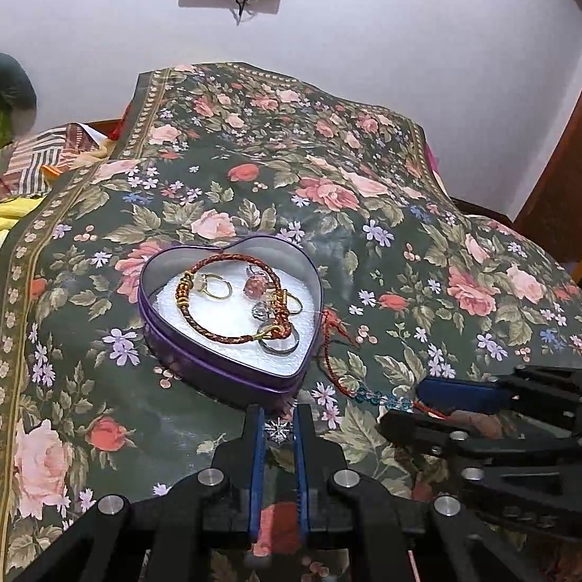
object width the heart-shaped purple tin (cm): 8.9
which nearer the floral bedspread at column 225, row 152 or the heart-shaped purple tin: heart-shaped purple tin
